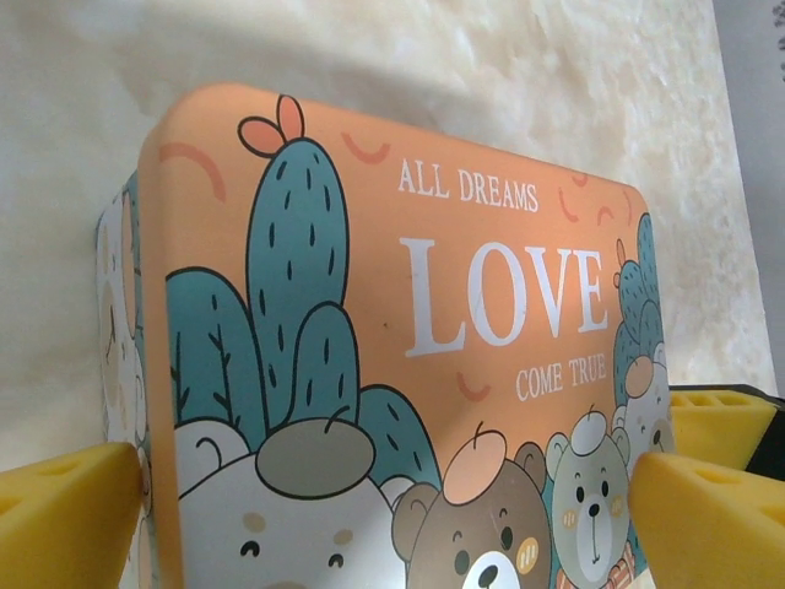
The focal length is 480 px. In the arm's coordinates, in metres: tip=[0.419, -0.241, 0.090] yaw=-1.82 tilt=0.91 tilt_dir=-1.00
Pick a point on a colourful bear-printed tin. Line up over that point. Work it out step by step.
Colourful bear-printed tin: pixel (383, 355)
Going straight down, the gripper lands at: (388, 474)
Offset right in the image ≈ -0.004 m
Offset up in the image ≈ 0.023 m
Image right, in the arm's axes = (cos(yaw), sin(yaw)) = (cos(-1.82), sin(-1.82)) = (-0.247, -0.969)
Image up, in the arm's axes = (-sin(yaw), cos(yaw)) = (0.969, -0.247)
Move = offset right · image right + offset up · image up = -0.004 · (-0.247, -0.969) + 0.023 · (0.969, -0.247) = (0.023, -0.002) m
Goal = tip + move = (0.419, -0.241) + (0.023, -0.002) = (0.442, -0.243) m
Distance to move = √(0.023² + (-0.002)²) = 0.023 m
Lined up already (within 0.02 m)? 0.023 ≥ 0.02, so no
